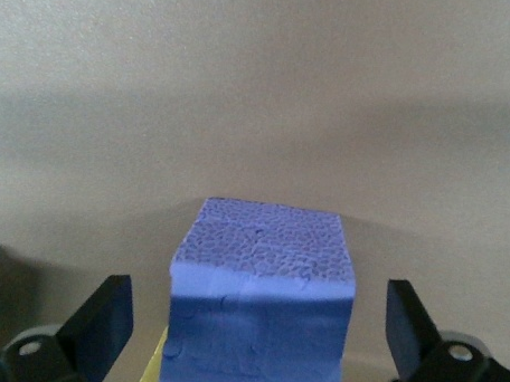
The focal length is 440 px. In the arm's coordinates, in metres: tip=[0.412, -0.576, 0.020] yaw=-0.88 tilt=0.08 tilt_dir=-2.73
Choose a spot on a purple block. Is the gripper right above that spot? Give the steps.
Purple block: pixel (263, 271)
Going straight down, the gripper lands at: (260, 301)
Gap right in the picture ≈ 0.004 m
Gap up in the picture ≈ 0.027 m
Picture right, in the arm's axes = (cos(yaw), sin(yaw)) = (cos(-0.88), sin(-0.88)) = (0.637, -0.771)
Picture up, in the arm's axes = (-sin(yaw), cos(yaw)) = (0.771, 0.637)
Move = gap right × picture right + gap up × picture up = 0.004 × (0.637, -0.771) + 0.027 × (0.771, 0.637) = (0.023, 0.014) m
New position = tip + move = (0.412, -0.576) + (0.023, 0.014) = (0.435, -0.562) m
Length of the move = √(0.023² + 0.014²) = 0.027 m
Lined up (within 0.02 m)? 0.027 ≥ 0.02, so no
